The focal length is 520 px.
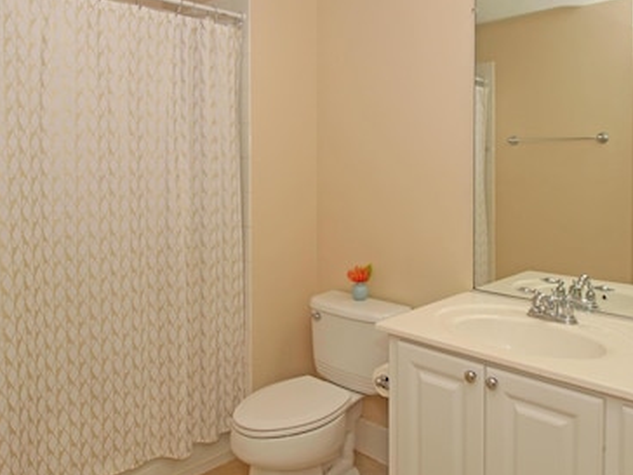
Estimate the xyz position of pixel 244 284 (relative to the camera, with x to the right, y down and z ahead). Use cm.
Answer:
(-32, 20, 238)

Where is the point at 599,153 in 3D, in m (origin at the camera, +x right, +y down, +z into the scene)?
(0.93, -0.28, 1.69)

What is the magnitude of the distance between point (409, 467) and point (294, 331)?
963mm

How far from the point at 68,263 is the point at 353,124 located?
129 centimetres

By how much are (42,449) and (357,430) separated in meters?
1.27

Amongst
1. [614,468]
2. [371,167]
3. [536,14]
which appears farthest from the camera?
[371,167]

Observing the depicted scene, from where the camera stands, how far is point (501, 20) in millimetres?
1829

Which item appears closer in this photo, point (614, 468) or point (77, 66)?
point (614, 468)

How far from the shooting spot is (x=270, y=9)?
2262mm

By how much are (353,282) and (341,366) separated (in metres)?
0.36

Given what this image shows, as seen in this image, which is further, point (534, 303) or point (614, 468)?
point (534, 303)

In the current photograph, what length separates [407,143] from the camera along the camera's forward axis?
85.3 inches

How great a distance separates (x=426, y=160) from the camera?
2110 mm

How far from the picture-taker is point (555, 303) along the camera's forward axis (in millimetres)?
1724

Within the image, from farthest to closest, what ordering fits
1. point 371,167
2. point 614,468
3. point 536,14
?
point 371,167 > point 536,14 > point 614,468

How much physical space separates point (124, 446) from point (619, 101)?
2.16m

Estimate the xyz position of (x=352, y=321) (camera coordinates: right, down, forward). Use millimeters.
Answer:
(149, 335, 2193)

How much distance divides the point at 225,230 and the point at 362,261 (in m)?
0.63

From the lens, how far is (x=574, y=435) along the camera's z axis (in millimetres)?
1338

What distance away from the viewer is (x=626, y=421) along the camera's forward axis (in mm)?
1249

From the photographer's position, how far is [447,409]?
1602 millimetres

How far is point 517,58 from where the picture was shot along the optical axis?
183 centimetres

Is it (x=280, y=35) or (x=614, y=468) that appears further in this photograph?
(x=280, y=35)
